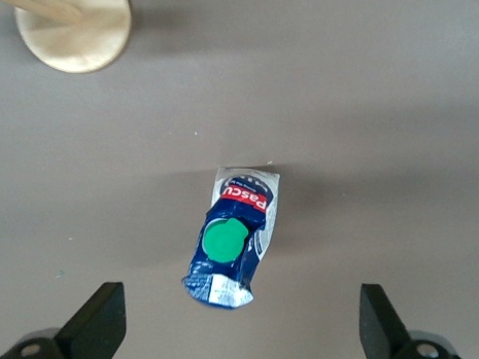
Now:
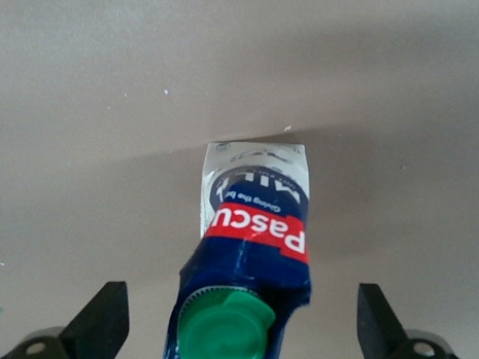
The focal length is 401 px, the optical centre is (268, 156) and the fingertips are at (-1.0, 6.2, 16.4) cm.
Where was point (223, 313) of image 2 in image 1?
[225, 228]
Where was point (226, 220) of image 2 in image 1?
[229, 192]
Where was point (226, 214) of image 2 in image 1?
[228, 192]
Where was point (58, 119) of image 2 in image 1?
[124, 145]
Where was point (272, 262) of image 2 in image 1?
[248, 211]
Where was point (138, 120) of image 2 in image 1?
[175, 149]
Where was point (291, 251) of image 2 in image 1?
[258, 207]
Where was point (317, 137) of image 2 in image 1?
[288, 170]
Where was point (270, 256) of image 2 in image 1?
[247, 209]
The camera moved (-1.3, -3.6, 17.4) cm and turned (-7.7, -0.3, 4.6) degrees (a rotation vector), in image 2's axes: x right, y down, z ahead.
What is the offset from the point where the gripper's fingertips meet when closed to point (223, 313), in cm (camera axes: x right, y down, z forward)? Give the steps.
Match in image 1: (225, 228)
Lens distortion: small
Without the rotation = (225, 228) rotated by (7.7, 0.3, -4.6) degrees = (231, 176)
Shift in y = 176 − 313 = -137 px
Pixels from centre = 176 − 156 = 20 px
Depth = (focal length × move down − pixels from centre × move ahead) / shift = (401 × (-3.6) − 20 × 17.4) / (-137) = (-1443.6 − 348) / (-137) = -1791.6 / (-137) = 13.1 cm
Right of the camera = (x − centre x) × depth / focal length = (223 − 268) × 13.1 / 401 = -1.5 cm
Down from the camera = (y − centre y) × depth / focal length = (313 − 156) × 13.1 / 401 = 5.1 cm
Offset = (right, down, depth) − fingertips = (-1.5, 5.1, 13.1) − (-1.0, 6.2, 16.4) = (-0.5, -1.1, -3.3) cm
Between the fingers? maybe
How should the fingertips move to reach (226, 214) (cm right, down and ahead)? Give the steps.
Match in image 1: (228, 192)
Lens distortion: small
Without the rotation = (228, 192) rotated by (7.7, 0.3, -4.6) degrees = (231, 141)
Shift in y = 141 − 214 = -73 px
Pixels from centre = 141 − 156 = -15 px
Depth = (focal length × move down − pixels from centre × move ahead) / shift = (401 × (-3.6) − (-15) × 17.4) / (-73) = (-1443.6 − (-261)) / (-73) = -1182.6 / (-73) = 16.2 cm
Right of the camera = (x − centre x) × depth / focal length = (226 − 268) × 16.2 / 401 = -1.7 cm
Down from the camera = (y − centre y) × depth / focal length = (214 − 156) × 16.2 / 401 = 2.3 cm
Offset = (right, down, depth) − fingertips = (-1.7, 2.3, 16.2) − (-1.0, 6.2, 16.4) = (-0.7, -3.9, -0.2) cm
Between the fingers? no
